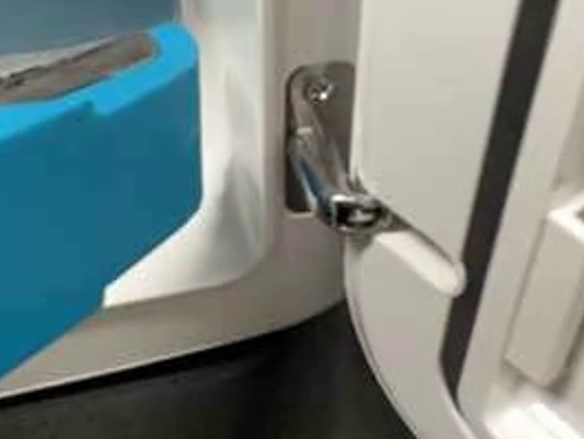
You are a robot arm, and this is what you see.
the surface at (536, 71) → the surface at (217, 351) length: 4.6 inches.
more distant: the surface at (217, 351) or the surface at (463, 404): The surface at (217, 351).
the surface at (536, 71) or the surface at (347, 250) farther away: The surface at (347, 250).
the surface at (274, 78) camera distance: 6.4 inches.
range to the surface at (276, 65): 6.3 inches.
the surface at (272, 47) range from camera: 6.2 inches.
